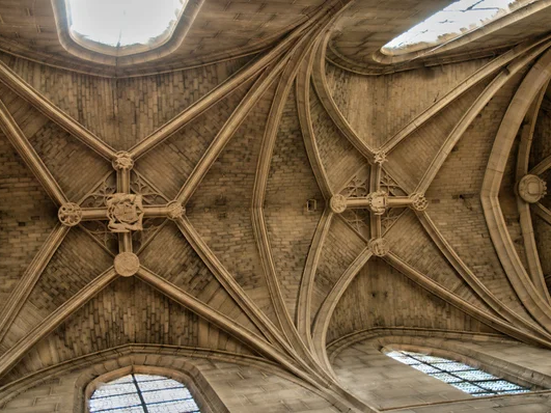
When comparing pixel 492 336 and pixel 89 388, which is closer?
pixel 89 388

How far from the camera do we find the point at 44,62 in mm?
11035

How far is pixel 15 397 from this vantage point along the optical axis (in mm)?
10311

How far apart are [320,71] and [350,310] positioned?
6490 mm

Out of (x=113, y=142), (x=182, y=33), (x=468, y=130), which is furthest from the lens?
(x=468, y=130)

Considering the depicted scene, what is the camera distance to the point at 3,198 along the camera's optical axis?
40.7 ft

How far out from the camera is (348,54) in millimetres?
12615

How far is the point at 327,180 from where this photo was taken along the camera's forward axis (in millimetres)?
14080

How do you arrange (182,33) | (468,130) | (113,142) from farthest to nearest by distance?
1. (468,130)
2. (113,142)
3. (182,33)

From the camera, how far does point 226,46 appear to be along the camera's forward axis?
11.2 meters

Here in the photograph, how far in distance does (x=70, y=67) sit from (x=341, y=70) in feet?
20.3

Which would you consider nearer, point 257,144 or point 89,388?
point 89,388

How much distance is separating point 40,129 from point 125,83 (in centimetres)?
207

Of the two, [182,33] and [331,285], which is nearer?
[182,33]

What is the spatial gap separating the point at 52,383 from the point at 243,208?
601 cm

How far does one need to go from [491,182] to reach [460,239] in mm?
1898

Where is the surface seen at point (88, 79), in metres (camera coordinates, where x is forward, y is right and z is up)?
(11.71, -4.03, 2.74)

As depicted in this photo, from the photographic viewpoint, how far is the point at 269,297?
529 inches

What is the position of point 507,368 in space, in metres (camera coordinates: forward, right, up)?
(11.83, 5.11, -3.57)

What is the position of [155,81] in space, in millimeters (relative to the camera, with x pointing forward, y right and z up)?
(12084, -2684, 2789)

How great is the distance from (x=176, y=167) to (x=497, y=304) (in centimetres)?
922

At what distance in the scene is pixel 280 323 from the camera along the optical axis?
1287 centimetres

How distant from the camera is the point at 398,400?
10054 mm
